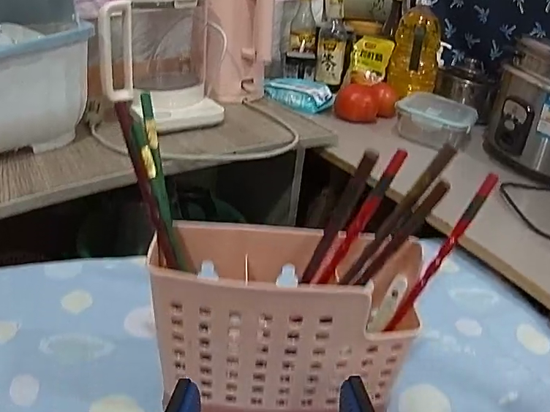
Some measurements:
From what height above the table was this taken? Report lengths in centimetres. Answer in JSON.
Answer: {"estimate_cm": 30.8}
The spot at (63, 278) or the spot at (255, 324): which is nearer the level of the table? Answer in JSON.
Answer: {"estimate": "spot at (63, 278)"}
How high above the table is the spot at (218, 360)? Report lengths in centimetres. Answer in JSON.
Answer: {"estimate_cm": 7.3}
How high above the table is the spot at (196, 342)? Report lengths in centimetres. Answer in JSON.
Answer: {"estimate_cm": 8.8}
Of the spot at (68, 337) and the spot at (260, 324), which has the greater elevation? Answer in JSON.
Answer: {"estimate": "spot at (260, 324)"}
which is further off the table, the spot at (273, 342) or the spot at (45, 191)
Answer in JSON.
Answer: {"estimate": "spot at (273, 342)"}
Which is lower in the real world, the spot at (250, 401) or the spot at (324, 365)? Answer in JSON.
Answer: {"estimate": "spot at (250, 401)"}
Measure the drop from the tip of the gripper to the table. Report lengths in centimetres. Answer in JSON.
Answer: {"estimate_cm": 20.2}
